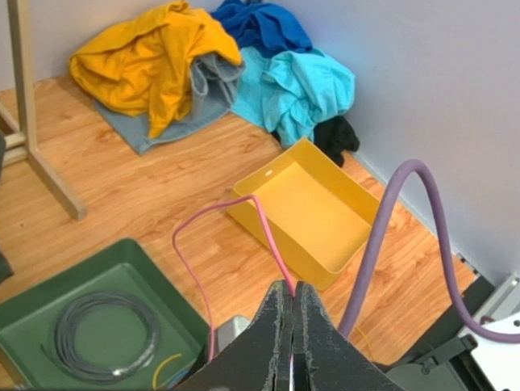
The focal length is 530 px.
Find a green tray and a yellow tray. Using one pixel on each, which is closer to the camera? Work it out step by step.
Green tray: at (18, 323), depth: about 61.6 cm
Yellow tray: at (318, 206), depth: about 88.4 cm
Compare the depths: 61.6 < 88.4
Answer: green tray
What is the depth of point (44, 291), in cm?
61.7
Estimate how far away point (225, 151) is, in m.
0.89
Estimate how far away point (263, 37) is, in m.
0.94
